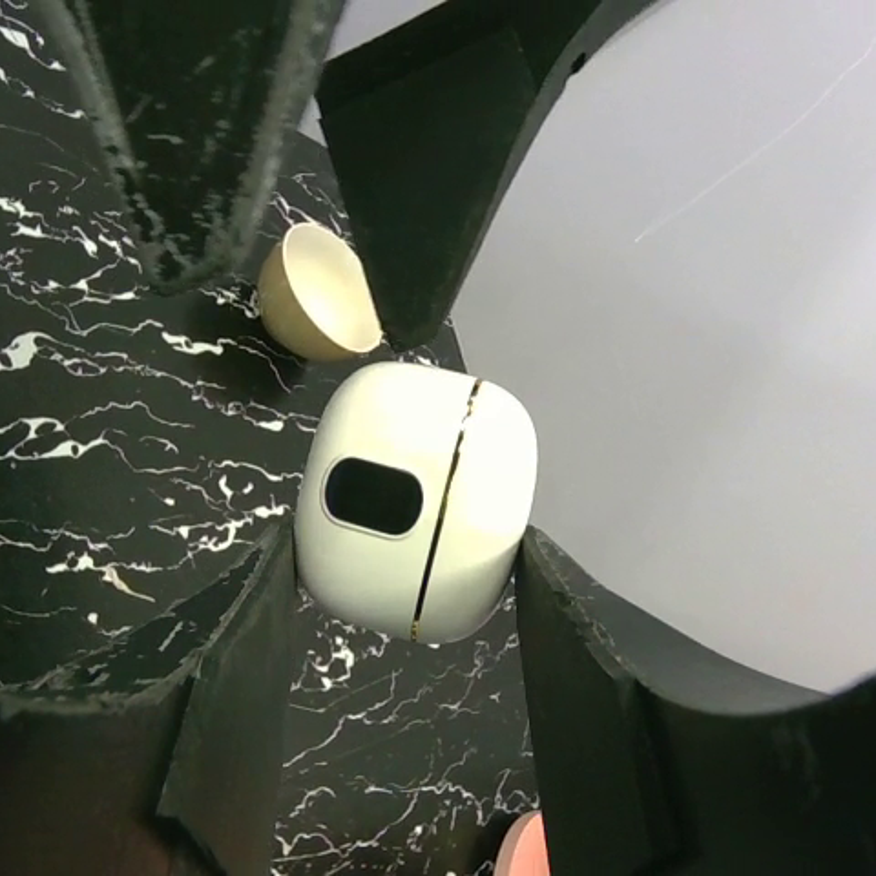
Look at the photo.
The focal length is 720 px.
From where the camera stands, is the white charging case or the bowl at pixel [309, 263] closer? The white charging case
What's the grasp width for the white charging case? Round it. 0.04 meters
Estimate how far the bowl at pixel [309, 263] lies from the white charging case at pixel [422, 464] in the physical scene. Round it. 0.50 meters
